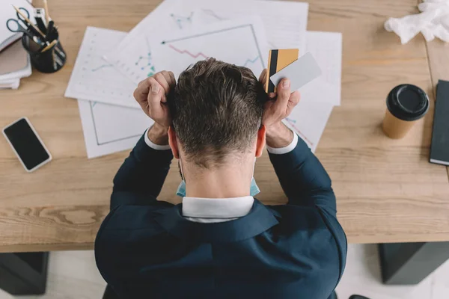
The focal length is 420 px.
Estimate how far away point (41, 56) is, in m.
1.01
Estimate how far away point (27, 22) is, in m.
0.97
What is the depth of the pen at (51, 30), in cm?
97.5
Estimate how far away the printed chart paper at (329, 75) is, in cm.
106.3
